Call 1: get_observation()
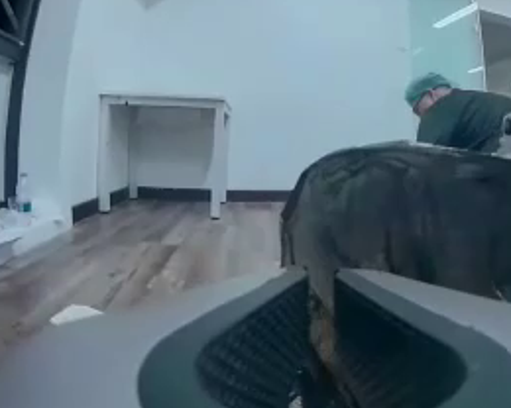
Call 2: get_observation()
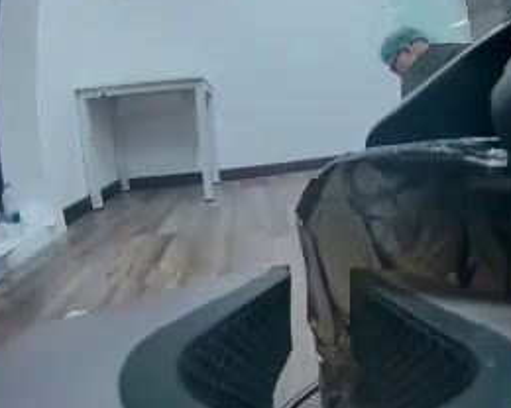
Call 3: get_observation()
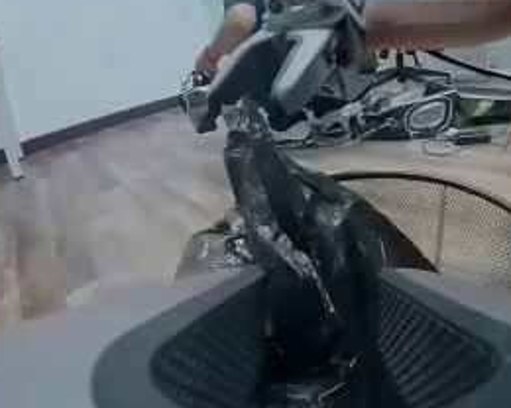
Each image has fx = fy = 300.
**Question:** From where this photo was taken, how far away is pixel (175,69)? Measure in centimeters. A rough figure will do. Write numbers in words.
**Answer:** two hundred forty-six centimetres

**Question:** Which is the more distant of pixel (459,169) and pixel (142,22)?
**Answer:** pixel (142,22)

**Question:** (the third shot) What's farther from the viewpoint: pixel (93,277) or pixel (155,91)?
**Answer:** pixel (155,91)

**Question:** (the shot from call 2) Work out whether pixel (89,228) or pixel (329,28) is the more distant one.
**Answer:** pixel (329,28)

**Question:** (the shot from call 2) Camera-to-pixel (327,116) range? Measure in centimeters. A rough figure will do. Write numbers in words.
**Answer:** two hundred forty-six centimetres

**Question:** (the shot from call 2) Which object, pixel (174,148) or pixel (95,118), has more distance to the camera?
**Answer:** pixel (174,148)

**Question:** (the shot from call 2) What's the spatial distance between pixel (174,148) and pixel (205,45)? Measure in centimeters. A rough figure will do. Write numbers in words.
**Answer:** eighty-nine centimetres

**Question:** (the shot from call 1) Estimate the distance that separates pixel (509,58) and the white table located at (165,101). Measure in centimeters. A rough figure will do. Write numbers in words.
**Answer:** three hundred seventy-two centimetres

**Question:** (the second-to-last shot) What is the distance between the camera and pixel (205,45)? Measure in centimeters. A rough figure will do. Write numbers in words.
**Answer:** two hundred twenty-four centimetres

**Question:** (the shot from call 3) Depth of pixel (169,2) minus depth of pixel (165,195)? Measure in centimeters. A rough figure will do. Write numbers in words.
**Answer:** one hundred nineteen centimetres

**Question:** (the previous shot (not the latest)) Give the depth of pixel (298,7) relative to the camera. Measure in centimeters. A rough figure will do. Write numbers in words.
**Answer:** two hundred eighteen centimetres

